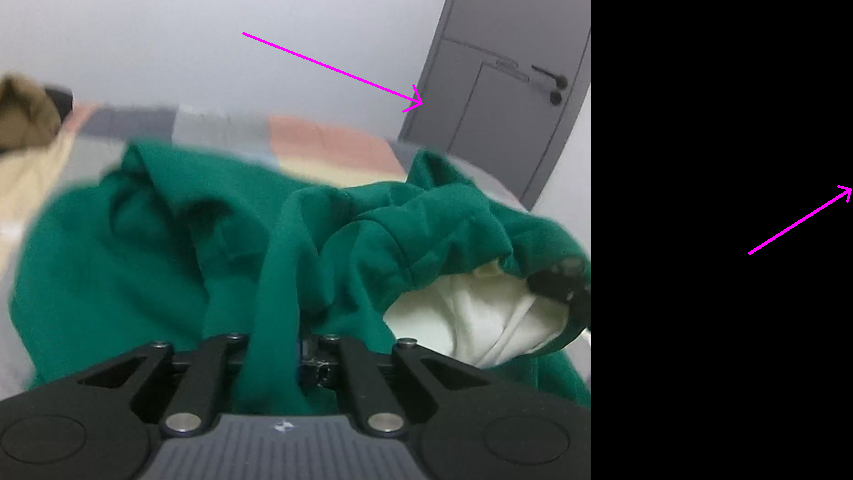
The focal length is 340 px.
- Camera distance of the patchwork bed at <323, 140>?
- 2.0 feet.
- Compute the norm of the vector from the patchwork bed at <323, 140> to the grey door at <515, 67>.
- 3.8 feet.
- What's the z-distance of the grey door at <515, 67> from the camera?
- 3.6 feet.
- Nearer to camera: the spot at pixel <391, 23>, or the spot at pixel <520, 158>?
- The spot at pixel <520, 158>.
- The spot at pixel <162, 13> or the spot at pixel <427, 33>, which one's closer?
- The spot at pixel <162, 13>.
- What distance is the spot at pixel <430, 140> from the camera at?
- 5.4 feet.
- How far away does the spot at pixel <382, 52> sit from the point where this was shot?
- 5.1 feet.
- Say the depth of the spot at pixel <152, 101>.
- 4.6 feet.
